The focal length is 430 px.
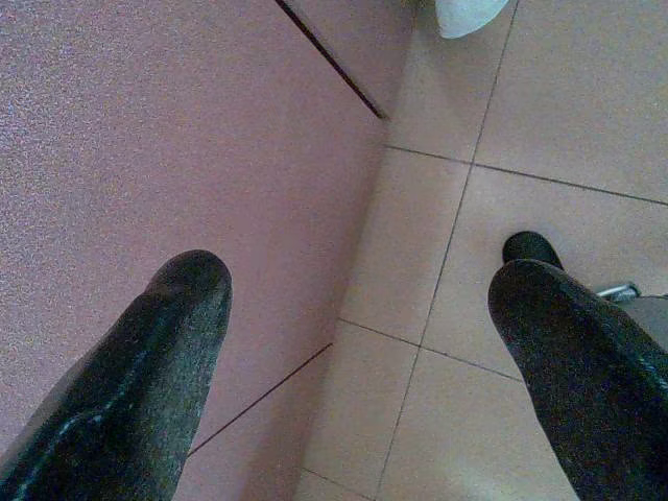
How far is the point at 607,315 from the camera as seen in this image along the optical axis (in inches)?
2.82

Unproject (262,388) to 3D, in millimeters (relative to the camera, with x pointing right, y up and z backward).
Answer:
(-93, -171, -524)

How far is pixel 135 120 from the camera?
0.243 m

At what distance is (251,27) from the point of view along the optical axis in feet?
0.991

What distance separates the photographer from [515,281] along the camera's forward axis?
95mm

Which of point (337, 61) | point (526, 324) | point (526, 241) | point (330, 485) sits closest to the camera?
point (526, 324)

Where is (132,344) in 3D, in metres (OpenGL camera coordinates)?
(-0.031, -0.014, -0.064)

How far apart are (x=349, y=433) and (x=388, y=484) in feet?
0.363

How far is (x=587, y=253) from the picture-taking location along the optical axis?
616mm

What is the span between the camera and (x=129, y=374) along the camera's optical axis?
0.197 ft

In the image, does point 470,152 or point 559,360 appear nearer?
point 559,360

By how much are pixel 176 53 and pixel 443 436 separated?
680mm

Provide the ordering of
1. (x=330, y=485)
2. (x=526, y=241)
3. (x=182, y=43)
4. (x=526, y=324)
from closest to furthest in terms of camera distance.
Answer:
(x=526, y=324), (x=182, y=43), (x=526, y=241), (x=330, y=485)

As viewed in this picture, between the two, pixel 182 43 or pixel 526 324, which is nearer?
pixel 526 324

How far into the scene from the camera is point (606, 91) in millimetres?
575

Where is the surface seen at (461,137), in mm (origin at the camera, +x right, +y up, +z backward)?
(188, 170, -645)

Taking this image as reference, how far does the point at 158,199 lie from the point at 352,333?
1.725ft

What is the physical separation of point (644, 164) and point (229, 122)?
55.5 cm

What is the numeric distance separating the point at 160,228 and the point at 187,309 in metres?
0.227

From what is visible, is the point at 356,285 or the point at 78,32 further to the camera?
the point at 356,285

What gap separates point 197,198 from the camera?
304 mm

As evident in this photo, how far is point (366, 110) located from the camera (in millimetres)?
560

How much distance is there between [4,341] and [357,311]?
1.839 feet
